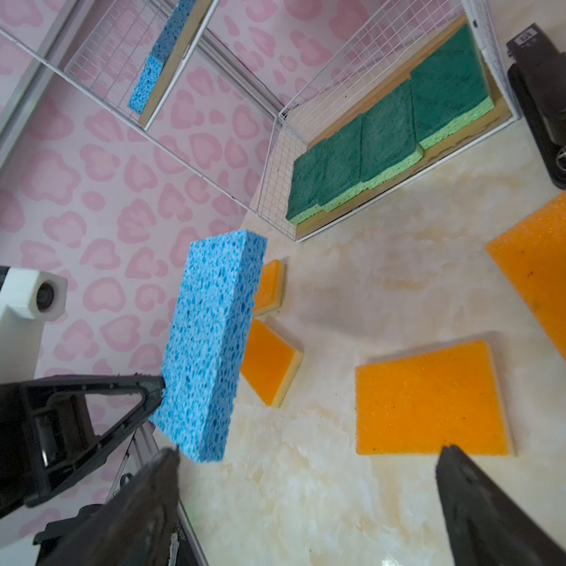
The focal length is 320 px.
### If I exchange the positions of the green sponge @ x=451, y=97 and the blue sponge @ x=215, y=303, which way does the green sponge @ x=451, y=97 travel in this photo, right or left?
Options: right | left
left

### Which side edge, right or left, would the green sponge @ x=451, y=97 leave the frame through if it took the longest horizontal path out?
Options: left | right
left

